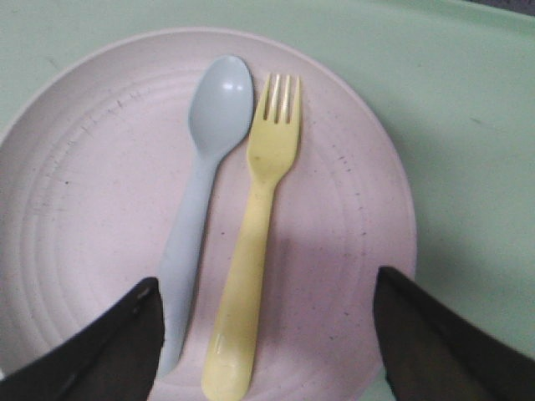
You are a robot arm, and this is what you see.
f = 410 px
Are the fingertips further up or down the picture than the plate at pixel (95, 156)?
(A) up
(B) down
(B)
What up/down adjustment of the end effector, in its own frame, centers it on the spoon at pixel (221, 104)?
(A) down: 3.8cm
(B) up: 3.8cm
(B)
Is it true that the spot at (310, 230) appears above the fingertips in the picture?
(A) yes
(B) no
(A)
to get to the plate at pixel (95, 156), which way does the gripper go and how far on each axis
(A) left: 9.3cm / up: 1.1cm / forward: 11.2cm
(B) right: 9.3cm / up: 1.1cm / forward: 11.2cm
(A)
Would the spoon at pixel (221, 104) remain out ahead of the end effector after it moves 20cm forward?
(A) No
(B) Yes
(A)
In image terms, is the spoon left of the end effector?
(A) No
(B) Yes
(B)
